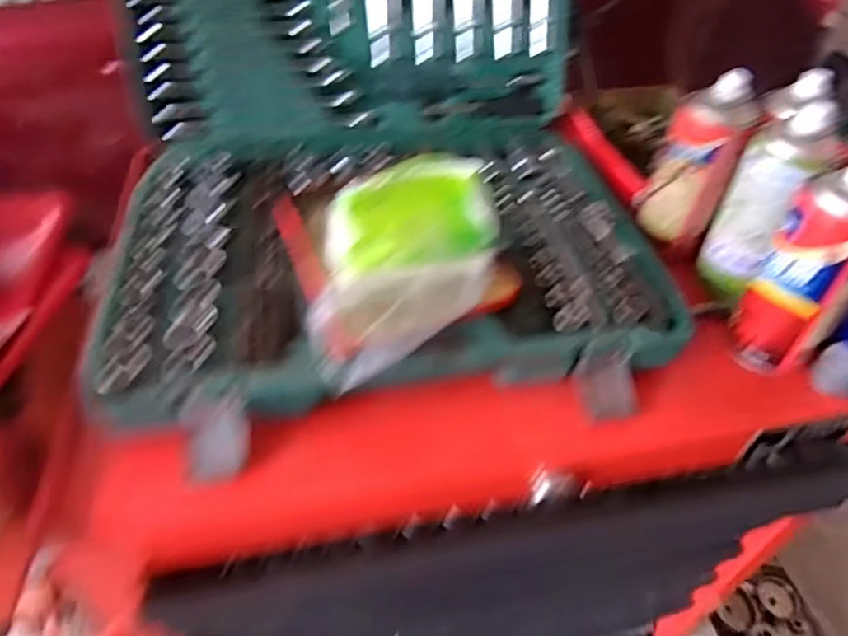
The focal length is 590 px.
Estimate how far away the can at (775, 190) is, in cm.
49.5
